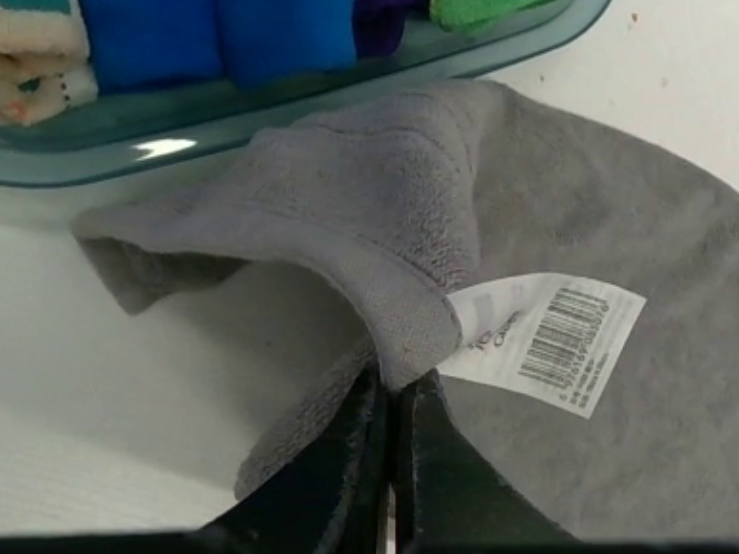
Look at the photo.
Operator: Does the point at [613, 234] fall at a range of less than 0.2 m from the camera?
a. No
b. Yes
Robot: a
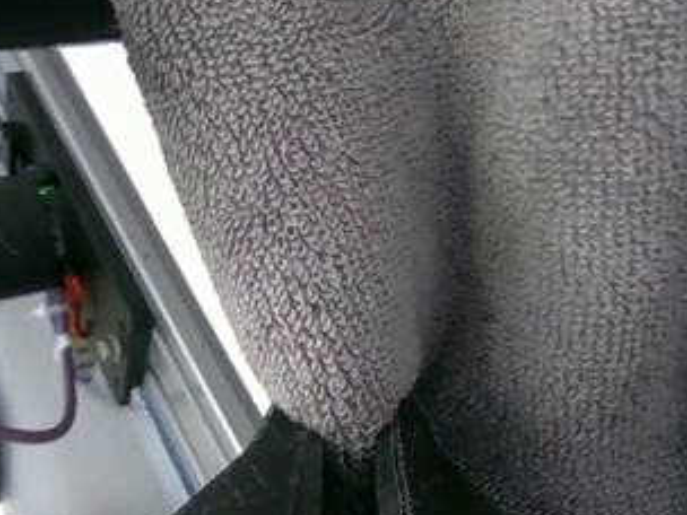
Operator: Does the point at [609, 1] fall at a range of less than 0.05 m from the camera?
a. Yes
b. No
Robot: b
